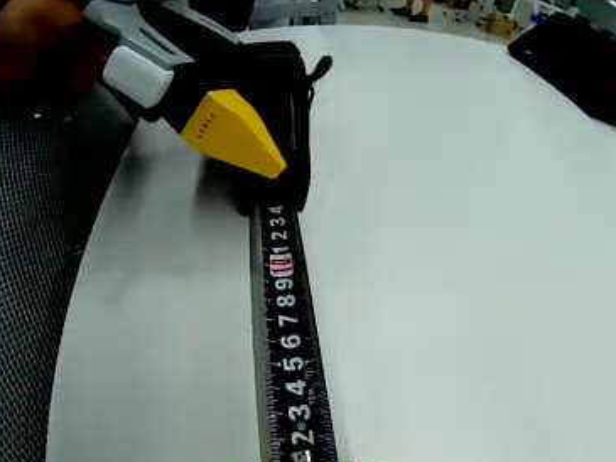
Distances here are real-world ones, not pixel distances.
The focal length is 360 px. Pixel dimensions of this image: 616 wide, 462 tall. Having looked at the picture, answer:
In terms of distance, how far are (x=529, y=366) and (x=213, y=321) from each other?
153mm

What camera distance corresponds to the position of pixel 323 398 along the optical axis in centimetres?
11.4

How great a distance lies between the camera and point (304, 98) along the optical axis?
0.613 feet

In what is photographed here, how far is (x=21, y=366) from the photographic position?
5.50 inches

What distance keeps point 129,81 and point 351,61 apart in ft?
0.956

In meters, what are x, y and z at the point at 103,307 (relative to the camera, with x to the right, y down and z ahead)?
(-0.107, 0.036, 0.161)

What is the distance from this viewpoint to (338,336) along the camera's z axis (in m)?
0.152

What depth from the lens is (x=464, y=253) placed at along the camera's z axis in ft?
0.606

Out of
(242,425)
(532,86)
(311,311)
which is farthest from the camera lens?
(532,86)

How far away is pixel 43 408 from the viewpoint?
0.456ft

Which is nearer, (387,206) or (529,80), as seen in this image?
(387,206)

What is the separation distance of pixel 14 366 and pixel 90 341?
54 mm

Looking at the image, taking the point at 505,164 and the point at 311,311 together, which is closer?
the point at 311,311

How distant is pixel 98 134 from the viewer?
0.265 meters

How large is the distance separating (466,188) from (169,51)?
0.196 m

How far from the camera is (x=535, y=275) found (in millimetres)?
176

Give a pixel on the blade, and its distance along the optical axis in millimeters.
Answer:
(287, 368), 124 millimeters

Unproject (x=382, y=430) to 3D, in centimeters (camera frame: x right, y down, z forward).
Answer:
(3.0, 7.8, 12.3)

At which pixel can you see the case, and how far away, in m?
[272,117], 0.186 m
